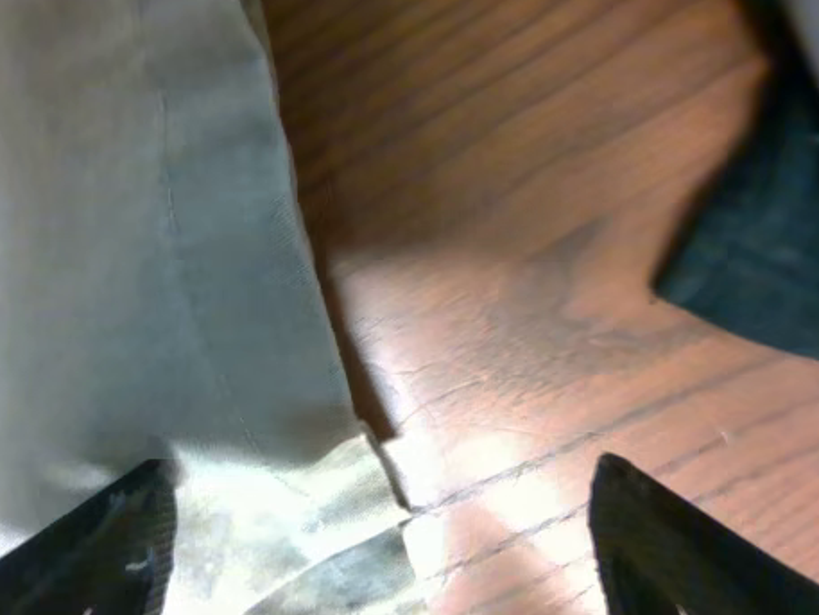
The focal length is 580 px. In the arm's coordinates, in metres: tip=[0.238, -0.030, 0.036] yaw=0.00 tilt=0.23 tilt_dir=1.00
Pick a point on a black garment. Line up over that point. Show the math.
Black garment: pixel (787, 242)
Spot straight below the gripper: (353, 392)
Gap right in the image ≈ 0.107 m
Gap up in the image ≈ 0.036 m
Image right, in the arm's axes = (cos(yaw), sin(yaw)) = (cos(0.00), sin(0.00)) = (1.000, 0.000)
Image up, in the arm's axes = (-sin(yaw), cos(yaw)) = (0.000, 1.000)
Move = gap right × image right + gap up × image up = 0.107 × (1.000, 0.000) + 0.036 × (0.000, 1.000) = (0.107, 0.036) m
New position = tip + move = (0.238, -0.030) + (0.107, 0.036) = (0.345, 0.006) m
Distance to move = √(0.107² + 0.036²) = 0.113 m
Lined up before moving (within 0.02 m)? 0.113 ≥ 0.02, so no
